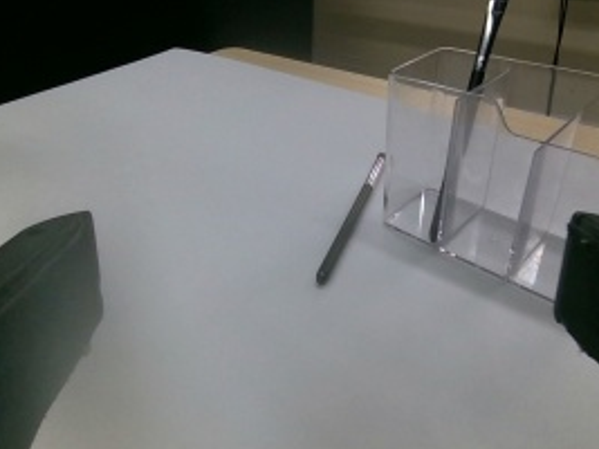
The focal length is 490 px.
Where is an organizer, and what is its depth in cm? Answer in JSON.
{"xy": [528, 149], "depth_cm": 22.4}
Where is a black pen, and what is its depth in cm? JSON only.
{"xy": [355, 212], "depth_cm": 32.3}
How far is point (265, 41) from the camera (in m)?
1.313
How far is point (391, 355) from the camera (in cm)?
23.0
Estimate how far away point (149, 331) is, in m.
0.252
